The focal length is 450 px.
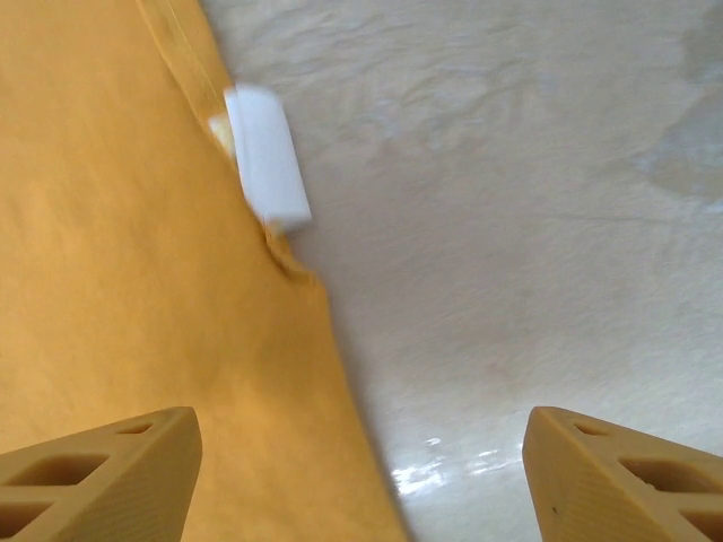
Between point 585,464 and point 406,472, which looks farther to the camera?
point 406,472

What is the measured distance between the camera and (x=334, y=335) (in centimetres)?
12.0

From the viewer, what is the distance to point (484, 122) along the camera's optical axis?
0.112m

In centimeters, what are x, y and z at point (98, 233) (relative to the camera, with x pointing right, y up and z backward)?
(-6.9, 0.9, -11.7)

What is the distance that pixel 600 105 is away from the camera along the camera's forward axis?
11.0 cm

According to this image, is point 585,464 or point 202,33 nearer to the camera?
point 585,464

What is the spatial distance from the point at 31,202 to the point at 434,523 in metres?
0.141

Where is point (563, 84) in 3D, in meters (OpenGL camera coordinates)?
(0.051, 0.046, -0.110)

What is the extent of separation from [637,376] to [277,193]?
0.106 m

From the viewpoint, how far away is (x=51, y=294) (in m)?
0.120

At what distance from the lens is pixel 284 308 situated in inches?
4.61

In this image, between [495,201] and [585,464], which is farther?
[495,201]

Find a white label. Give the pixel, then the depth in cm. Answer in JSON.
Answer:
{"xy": [266, 158], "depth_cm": 11.2}

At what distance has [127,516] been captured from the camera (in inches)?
2.58

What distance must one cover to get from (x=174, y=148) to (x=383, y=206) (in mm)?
56

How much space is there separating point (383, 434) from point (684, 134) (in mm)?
109

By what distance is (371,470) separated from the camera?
4.84 inches

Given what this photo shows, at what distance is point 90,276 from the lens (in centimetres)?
11.9
